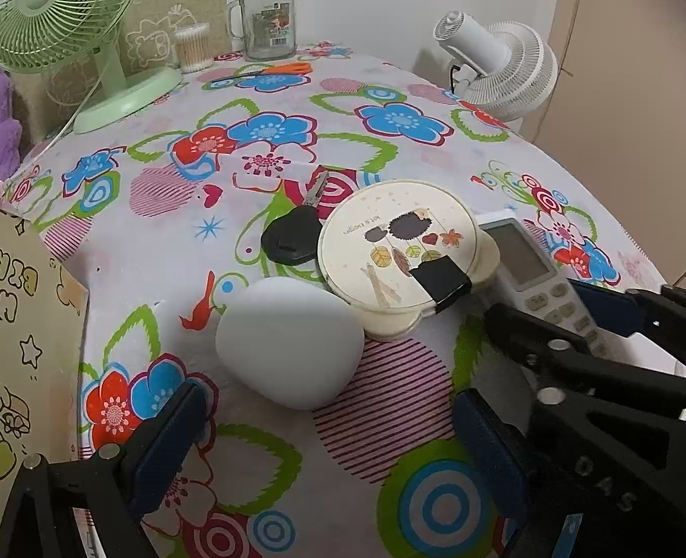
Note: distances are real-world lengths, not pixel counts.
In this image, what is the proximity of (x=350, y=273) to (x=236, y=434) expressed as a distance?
80 millimetres

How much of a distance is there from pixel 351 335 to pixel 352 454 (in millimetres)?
44

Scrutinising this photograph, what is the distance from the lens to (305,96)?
0.268 m

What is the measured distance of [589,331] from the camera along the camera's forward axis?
104mm

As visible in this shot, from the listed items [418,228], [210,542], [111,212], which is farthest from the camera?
[111,212]

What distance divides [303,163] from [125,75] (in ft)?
1.483

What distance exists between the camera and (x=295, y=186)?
7.14 inches

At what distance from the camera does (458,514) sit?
0.086m

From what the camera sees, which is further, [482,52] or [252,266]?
[482,52]

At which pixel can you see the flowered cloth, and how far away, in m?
(373,152), 0.208 m

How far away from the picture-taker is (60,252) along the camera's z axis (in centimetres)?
14.8

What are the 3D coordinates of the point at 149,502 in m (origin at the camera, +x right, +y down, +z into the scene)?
(-0.051, 0.058, 0.055)

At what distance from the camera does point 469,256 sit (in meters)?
0.121

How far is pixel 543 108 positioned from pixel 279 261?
122.7cm

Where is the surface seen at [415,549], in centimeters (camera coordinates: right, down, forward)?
(2.8, 9.5, 7.8)

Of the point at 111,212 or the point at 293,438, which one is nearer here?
the point at 293,438

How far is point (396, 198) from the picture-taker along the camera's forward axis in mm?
146

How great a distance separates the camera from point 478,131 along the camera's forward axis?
24.8 centimetres
